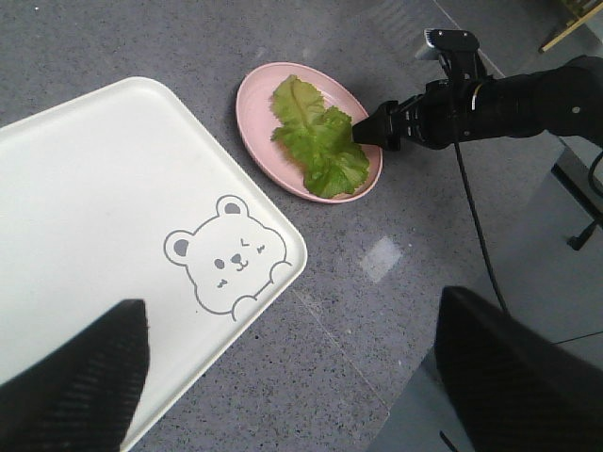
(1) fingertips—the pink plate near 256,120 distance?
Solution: 17.5 in
